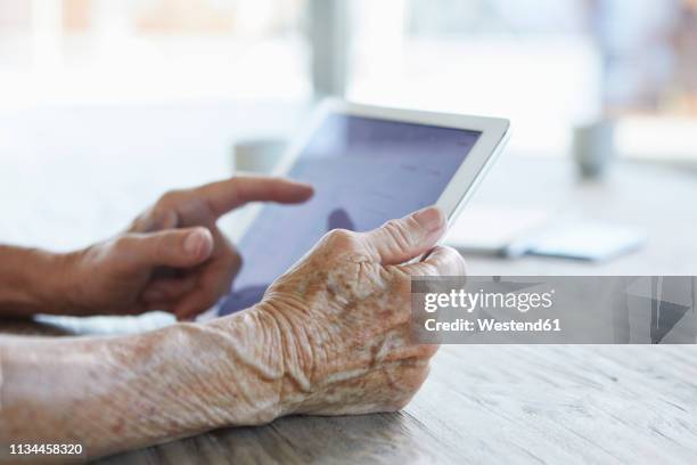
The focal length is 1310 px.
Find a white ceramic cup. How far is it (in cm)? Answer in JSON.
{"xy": [595, 147], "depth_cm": 165.1}
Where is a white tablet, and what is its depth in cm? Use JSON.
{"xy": [365, 180], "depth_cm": 96.6}
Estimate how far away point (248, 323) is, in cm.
79.6
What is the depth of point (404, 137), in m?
0.961
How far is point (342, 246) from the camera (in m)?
0.814
